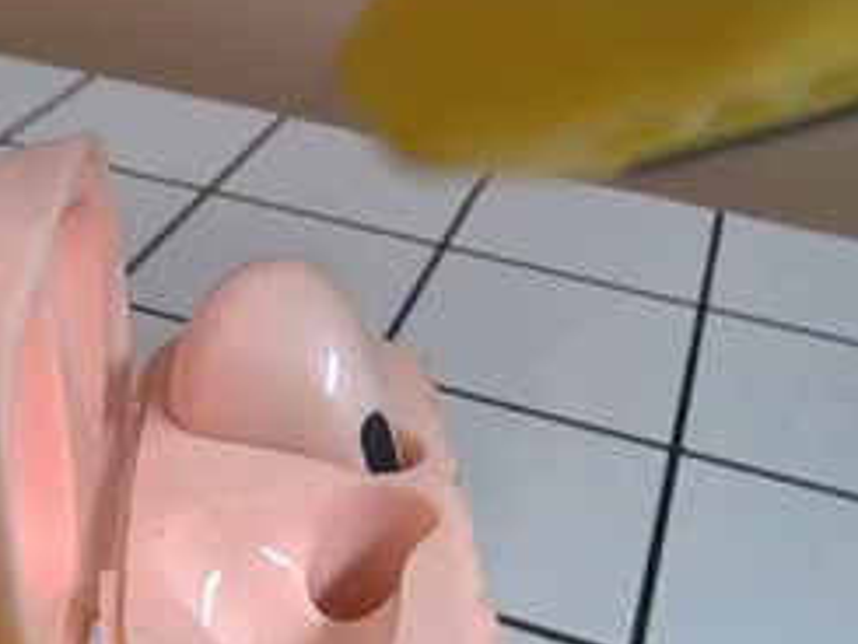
> Looking at this image, is the earbud narrow enough for a gripper whose fingers open to 30 mm?
1: Yes 2: No
1
> Camera stays still; the earbud moves. Right or left to be horizontally centred?
1: left 2: right
2
